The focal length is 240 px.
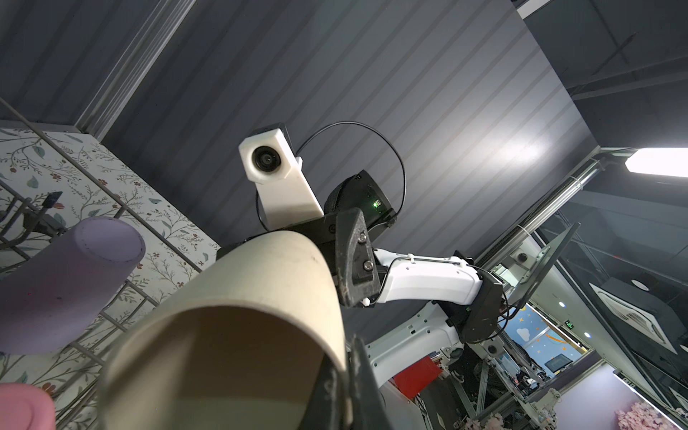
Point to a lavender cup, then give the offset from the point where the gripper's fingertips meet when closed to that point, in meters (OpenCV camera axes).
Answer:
(67, 283), offset (-0.255, 0.008, 0.128)

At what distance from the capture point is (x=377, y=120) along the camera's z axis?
2.095ft

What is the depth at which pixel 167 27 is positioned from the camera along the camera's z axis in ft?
1.85

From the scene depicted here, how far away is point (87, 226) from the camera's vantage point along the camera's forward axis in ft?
0.77

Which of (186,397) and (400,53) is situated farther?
(400,53)

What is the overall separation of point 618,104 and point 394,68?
293.5 centimetres

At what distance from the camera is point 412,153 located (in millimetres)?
663

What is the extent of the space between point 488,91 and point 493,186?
0.24 meters

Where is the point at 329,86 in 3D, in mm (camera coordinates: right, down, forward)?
(-39, -306, 613)

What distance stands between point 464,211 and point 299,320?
2.427 feet

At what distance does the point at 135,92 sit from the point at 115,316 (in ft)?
1.73

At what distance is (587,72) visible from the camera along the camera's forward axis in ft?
7.54

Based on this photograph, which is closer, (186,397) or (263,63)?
(186,397)

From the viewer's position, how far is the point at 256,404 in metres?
0.10

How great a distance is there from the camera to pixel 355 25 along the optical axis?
0.58 m

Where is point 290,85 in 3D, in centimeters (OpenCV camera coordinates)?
(-13.7, -30.8, 60.9)

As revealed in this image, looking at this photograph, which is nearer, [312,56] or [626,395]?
[312,56]

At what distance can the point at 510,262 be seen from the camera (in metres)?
0.73
